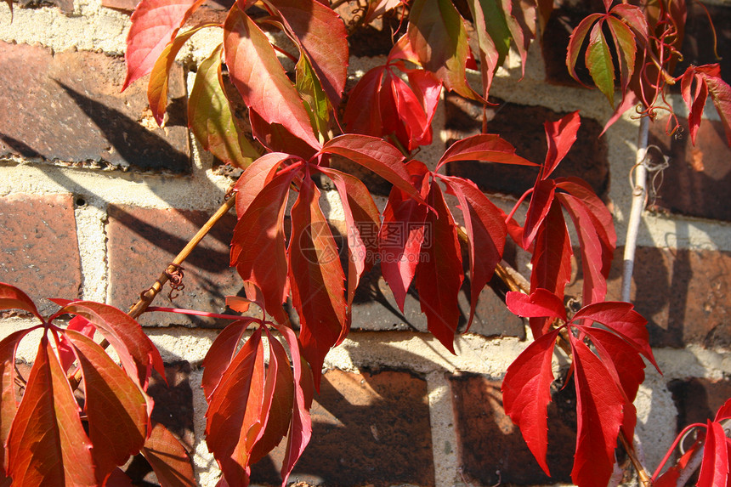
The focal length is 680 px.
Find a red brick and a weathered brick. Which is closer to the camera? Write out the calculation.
Red brick: at (364, 433), depth ≈ 75.8 cm
Weathered brick: at (526, 145), depth ≈ 84.5 cm
Comparison: 75.8 < 84.5
Closer to the camera: red brick
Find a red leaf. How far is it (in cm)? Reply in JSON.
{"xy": [316, 279], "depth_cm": 60.4}
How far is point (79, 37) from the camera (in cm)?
74.5
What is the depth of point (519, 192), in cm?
83.5
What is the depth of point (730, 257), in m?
0.907
